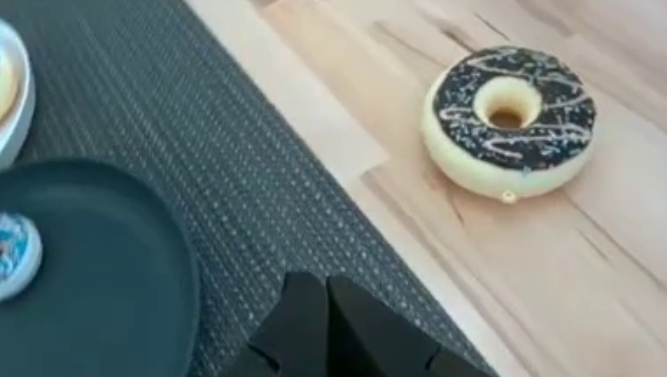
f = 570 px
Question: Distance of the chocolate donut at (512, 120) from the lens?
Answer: 301 mm

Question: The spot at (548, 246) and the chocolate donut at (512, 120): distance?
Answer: 66 mm

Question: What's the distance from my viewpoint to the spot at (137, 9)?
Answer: 406 mm

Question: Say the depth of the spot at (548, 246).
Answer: 281 mm

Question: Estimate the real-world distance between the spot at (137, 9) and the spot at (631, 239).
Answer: 344 mm

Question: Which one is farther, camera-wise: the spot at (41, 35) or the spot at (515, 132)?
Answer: The spot at (41, 35)

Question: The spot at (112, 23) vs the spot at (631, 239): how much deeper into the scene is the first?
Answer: 124 mm

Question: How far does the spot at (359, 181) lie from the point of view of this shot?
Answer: 311 mm

